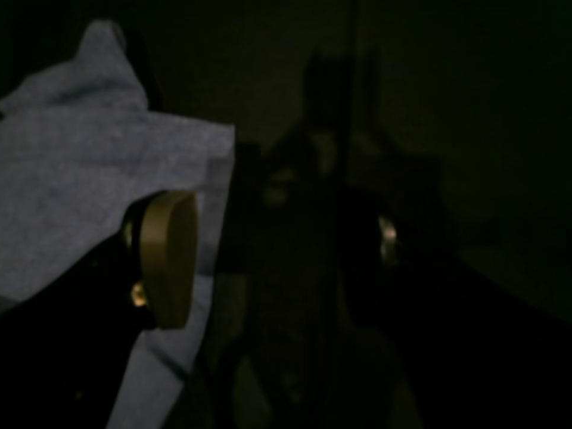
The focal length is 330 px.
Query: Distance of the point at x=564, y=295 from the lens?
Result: 16.5 cm.
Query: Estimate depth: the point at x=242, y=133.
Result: 18.0 cm.
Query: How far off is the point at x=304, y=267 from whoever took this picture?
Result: 17.4 cm.
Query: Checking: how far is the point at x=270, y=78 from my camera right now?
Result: 18.0 cm.
